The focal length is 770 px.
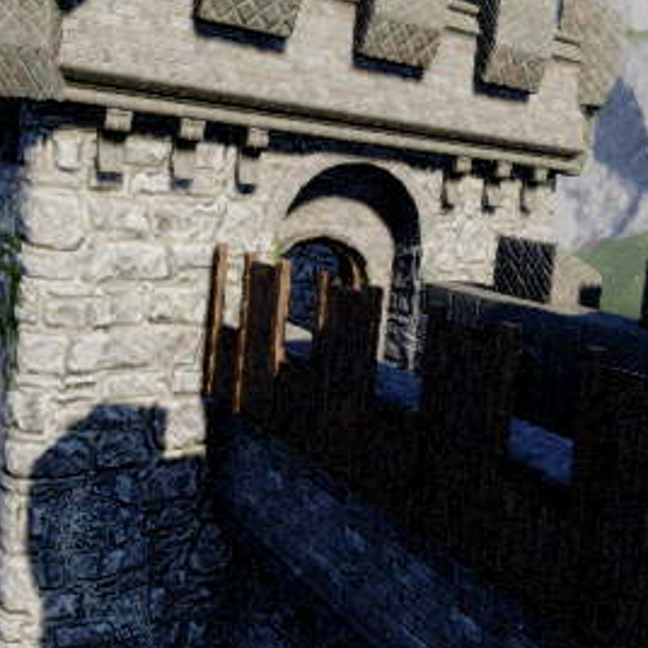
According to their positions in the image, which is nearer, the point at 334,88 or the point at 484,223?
the point at 334,88

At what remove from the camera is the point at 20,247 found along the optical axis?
420 inches

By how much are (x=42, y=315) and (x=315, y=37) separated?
5453 millimetres

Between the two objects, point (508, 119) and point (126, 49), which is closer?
point (126, 49)

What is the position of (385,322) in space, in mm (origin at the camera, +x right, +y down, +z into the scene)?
(1213, -111, 14464)

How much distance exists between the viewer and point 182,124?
1064cm

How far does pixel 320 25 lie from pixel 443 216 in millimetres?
4219

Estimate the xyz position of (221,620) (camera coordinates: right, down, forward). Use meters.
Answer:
(-1.52, 4.55, 13.09)

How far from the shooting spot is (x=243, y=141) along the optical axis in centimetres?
1130

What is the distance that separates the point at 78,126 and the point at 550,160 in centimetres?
857

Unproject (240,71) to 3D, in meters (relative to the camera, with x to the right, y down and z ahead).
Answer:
(-1.14, -3.61, 10.73)

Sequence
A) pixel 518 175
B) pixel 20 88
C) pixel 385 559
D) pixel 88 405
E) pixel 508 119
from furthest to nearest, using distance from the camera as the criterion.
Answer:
pixel 518 175 → pixel 508 119 → pixel 88 405 → pixel 20 88 → pixel 385 559

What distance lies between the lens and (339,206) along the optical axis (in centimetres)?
1343

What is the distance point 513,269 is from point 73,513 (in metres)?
7.45

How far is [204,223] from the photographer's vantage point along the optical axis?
37.7 ft

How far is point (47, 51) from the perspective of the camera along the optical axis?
9.33 m

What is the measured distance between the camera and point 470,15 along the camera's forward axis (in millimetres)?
12636

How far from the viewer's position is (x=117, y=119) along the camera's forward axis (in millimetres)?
10188

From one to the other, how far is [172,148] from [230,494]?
503cm

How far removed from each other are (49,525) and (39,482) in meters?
0.63

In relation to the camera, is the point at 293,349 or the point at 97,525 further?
the point at 97,525

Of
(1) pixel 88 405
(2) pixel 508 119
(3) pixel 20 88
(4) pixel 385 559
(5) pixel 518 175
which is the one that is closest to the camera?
(4) pixel 385 559

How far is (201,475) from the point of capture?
1235 cm
